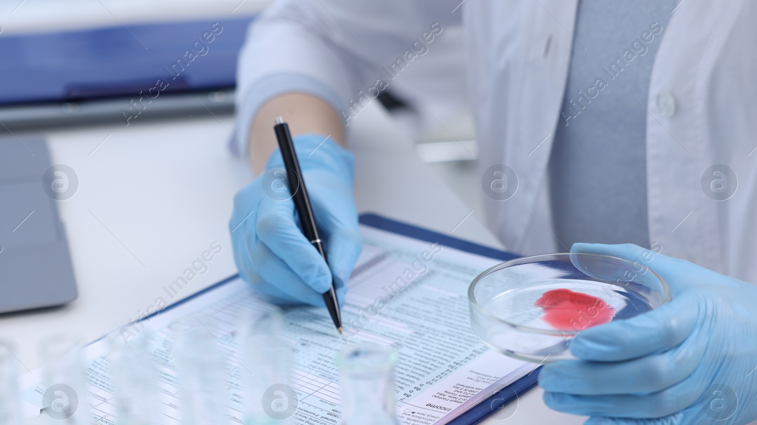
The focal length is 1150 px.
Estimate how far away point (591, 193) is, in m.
0.844
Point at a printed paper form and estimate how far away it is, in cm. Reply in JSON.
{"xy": [371, 314], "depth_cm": 68.1}
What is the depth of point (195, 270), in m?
0.748
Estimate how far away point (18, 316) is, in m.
0.694
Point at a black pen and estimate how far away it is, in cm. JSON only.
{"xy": [304, 207], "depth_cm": 70.0}
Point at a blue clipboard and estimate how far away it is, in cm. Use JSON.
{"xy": [482, 406], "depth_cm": 59.0}
